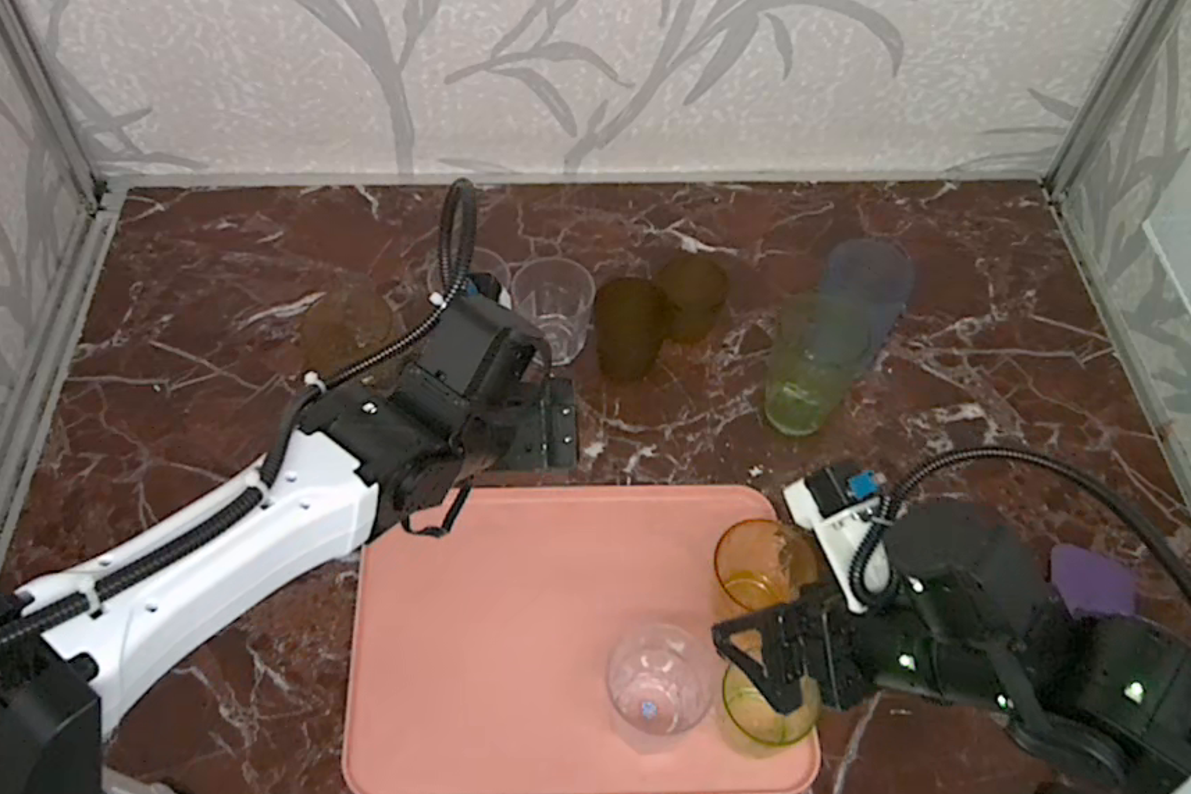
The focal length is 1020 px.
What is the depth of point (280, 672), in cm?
86.9
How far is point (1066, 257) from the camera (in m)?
1.173
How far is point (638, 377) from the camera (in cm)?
106.1
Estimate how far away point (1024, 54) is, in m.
1.160
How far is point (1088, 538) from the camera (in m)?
0.956
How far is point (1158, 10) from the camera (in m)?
1.065
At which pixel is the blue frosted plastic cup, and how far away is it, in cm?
(866, 287), 100.7 cm
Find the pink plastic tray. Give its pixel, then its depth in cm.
(475, 672), 85.6 cm
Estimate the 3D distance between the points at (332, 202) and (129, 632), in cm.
81.3
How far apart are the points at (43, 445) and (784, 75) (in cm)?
88.7
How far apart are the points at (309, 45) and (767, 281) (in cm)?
57.7
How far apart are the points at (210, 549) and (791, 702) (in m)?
0.384
